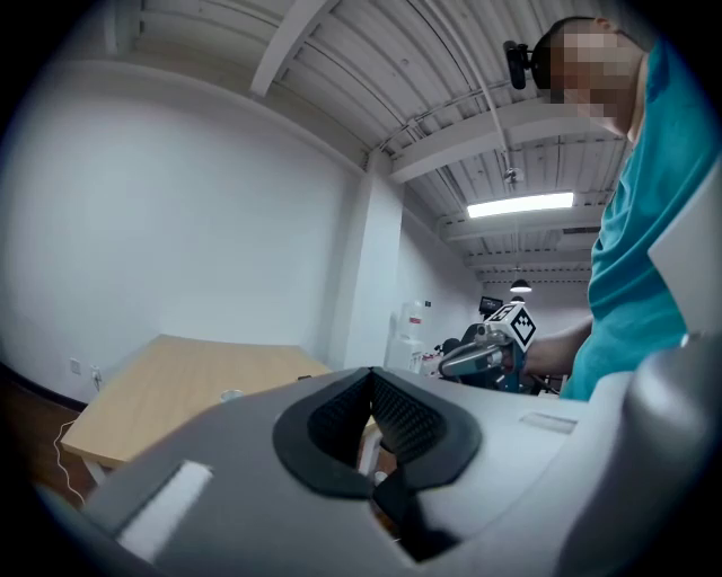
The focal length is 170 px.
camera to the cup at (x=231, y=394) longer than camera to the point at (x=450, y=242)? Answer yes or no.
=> no
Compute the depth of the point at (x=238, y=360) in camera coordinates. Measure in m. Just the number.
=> 0.77
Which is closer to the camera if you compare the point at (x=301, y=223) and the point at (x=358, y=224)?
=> point at (x=301, y=223)
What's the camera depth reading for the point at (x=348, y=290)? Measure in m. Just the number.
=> 1.50
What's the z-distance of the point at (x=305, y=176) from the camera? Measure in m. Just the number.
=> 1.33
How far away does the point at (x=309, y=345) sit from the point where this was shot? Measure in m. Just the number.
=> 1.40
